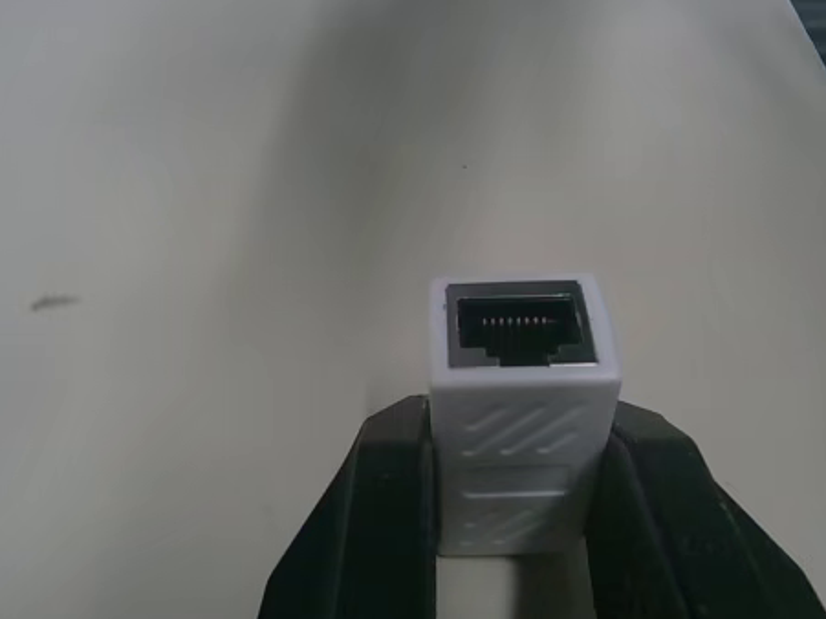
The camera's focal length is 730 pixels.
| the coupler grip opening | 2.0 centimeters. |
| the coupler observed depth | 7.7 centimeters. |
